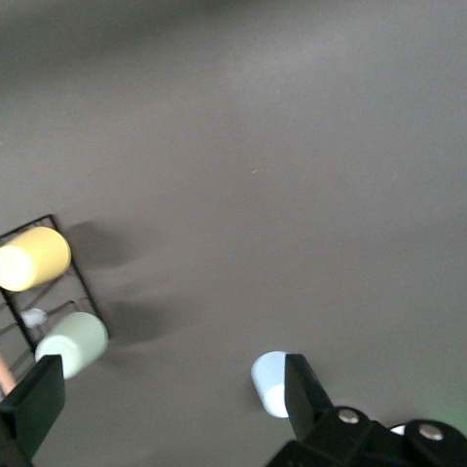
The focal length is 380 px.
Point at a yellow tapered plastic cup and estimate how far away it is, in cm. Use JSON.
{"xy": [34, 258], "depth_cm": 46.6}
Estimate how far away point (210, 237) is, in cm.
59.5
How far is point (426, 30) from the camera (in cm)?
53.4
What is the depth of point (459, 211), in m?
0.585
